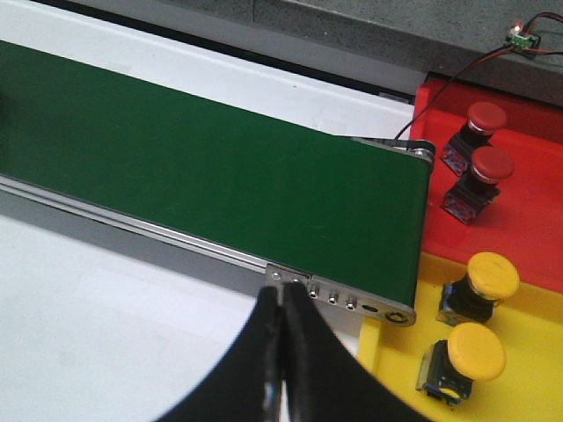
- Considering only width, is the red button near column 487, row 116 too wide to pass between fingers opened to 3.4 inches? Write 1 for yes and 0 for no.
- 0
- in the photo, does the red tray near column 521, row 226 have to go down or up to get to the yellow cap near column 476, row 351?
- Down
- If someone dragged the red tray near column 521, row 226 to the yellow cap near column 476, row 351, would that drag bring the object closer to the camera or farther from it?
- Closer
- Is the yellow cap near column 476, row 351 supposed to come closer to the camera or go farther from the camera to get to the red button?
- Farther
